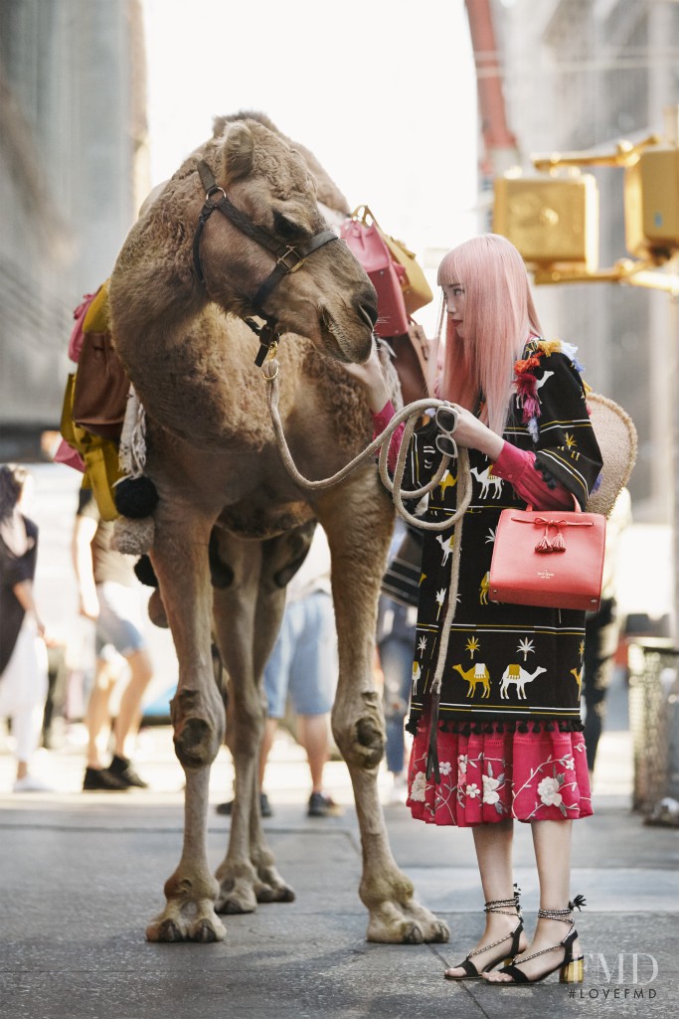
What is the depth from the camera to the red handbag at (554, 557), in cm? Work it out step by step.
Edge pixels: (491, 557), (604, 557)
Physical size across the view ≈ 29.2 cm
Size in pixels = 604 − 491 = 113 px
Focal length ≈ 3040 px
Distance = focal length × physical size / size in pixels = 3040 × 29.2 / 113 = 785.6 cm
